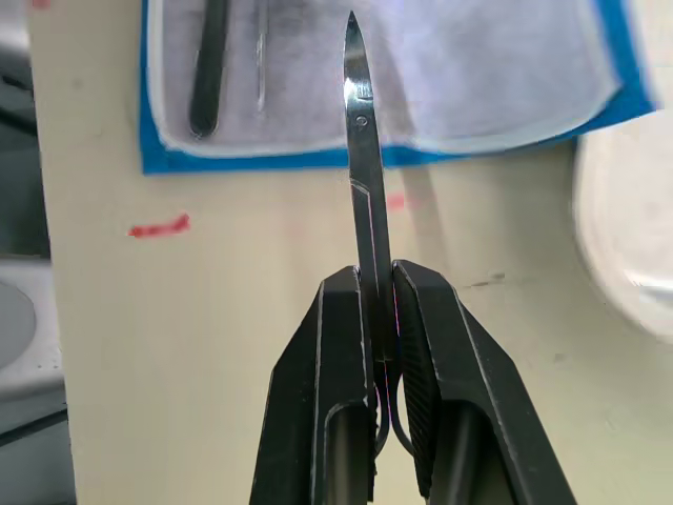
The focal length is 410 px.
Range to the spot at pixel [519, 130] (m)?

0.153

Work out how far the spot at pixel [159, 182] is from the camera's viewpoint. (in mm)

158

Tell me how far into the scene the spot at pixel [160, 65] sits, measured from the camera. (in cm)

15.6

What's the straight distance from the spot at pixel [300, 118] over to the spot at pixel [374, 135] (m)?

0.063

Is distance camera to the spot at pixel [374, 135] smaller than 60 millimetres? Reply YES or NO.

NO.

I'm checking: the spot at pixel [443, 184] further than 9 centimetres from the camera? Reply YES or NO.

YES.

